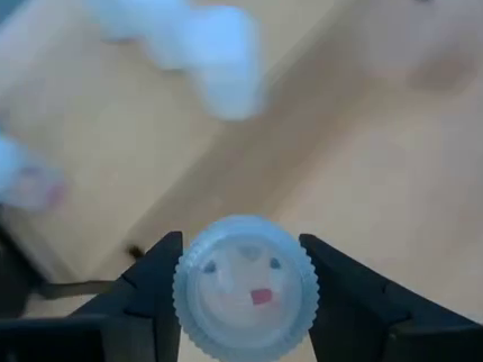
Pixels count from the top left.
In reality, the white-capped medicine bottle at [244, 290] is 3 centimetres wide.
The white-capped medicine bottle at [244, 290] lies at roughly 8 centimetres from the camera.
